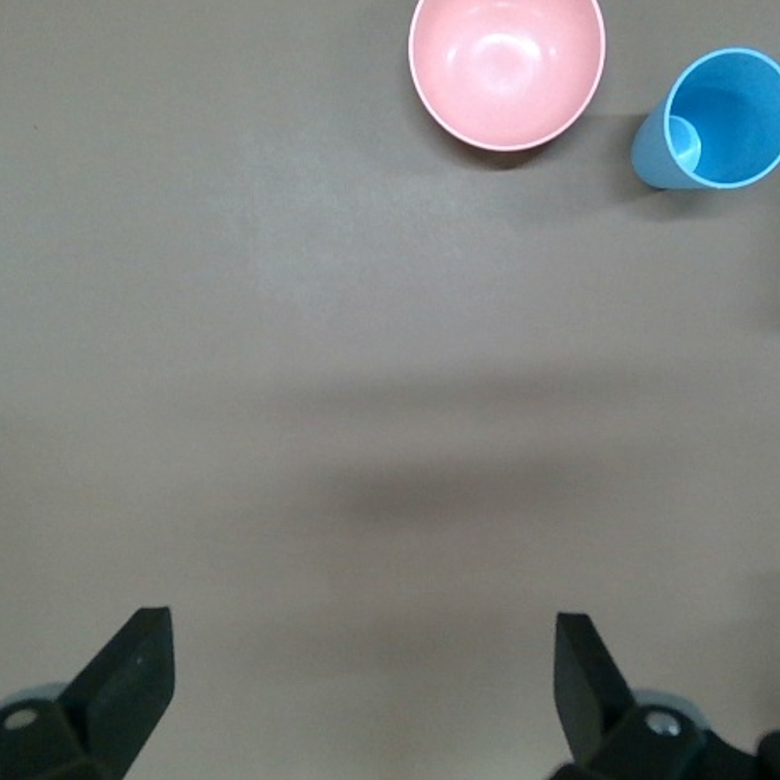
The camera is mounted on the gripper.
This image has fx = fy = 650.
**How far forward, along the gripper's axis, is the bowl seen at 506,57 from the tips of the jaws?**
0.349 m

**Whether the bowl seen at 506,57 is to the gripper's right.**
yep

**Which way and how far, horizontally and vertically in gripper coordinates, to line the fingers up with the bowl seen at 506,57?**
right: 0.084 m, up: 0.267 m

